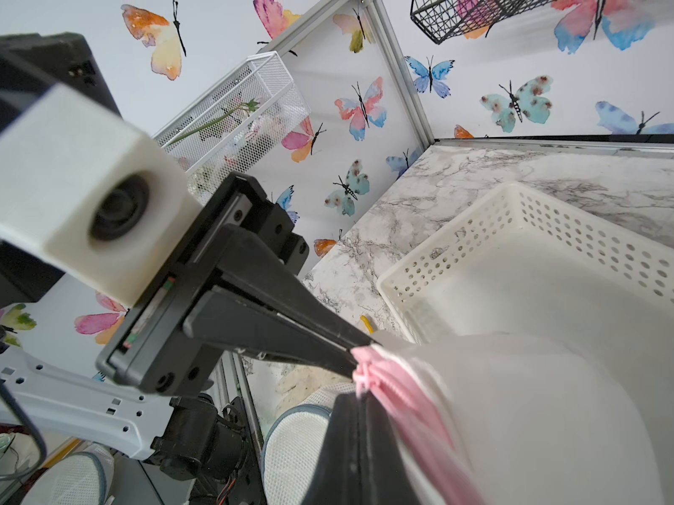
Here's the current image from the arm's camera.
**the depth at point x=585, y=288? Give it in centimetres. Roughly is fine. Digits only.**
33

**Between point x=249, y=138 and point x=45, y=376, how far is it? Give it in centimetres. Roughly is fine. Digits only.**
37

**Point x=587, y=120 from point x=284, y=17, distance? Give it in centimetres. Roughly is fine. Digits only.**
61

**I want to know how far point x=195, y=96 is from the camera. Give it in centimetres. Roughly is fine. Digits only.**
57

**Say how far point x=126, y=327 is from point x=195, y=96. Give it in centimetres. Roughly is fine. Digits only.**
59

